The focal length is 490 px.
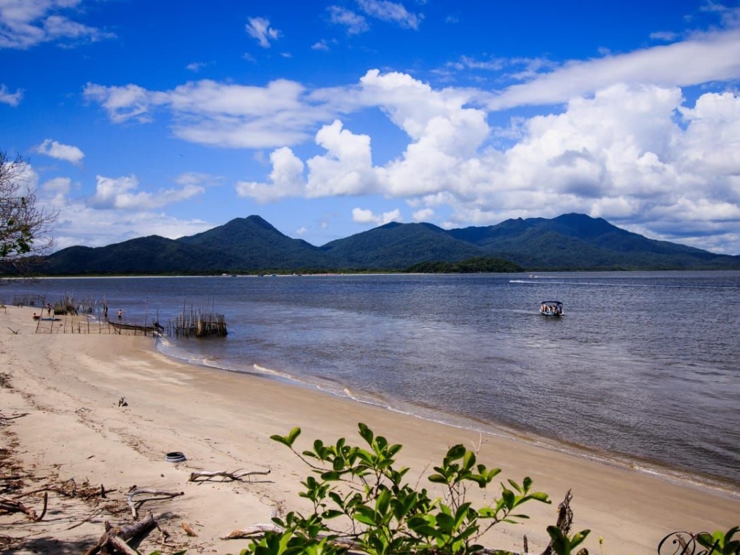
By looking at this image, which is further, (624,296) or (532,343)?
(624,296)

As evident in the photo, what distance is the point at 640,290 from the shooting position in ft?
248

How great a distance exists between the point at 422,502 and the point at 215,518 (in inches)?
152

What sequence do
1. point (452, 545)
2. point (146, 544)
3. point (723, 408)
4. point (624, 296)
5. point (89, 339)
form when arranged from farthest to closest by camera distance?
point (624, 296) > point (89, 339) > point (723, 408) > point (146, 544) > point (452, 545)

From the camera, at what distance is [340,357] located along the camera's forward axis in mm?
22001

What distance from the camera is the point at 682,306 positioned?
152 feet

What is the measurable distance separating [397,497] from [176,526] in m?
3.88

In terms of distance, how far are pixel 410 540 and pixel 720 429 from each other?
497 inches

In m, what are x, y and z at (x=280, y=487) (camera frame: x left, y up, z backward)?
(1.19, -2.80, -6.61)

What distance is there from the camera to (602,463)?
371 inches

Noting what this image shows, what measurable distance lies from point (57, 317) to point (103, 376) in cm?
2519

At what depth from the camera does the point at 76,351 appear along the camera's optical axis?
2138cm

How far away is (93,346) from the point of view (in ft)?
76.0

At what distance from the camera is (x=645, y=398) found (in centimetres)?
1443

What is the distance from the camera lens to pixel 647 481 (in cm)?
853

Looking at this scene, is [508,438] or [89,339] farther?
[89,339]

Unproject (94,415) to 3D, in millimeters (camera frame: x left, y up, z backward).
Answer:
(5568, -2802, -10231)

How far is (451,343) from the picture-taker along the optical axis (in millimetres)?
25751

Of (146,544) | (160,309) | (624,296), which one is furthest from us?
(624,296)

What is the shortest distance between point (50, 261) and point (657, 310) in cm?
4758

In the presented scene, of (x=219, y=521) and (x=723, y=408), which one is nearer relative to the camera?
(x=219, y=521)

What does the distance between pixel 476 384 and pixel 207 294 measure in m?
65.1

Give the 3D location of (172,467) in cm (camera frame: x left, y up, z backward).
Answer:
(275, -267, -701)
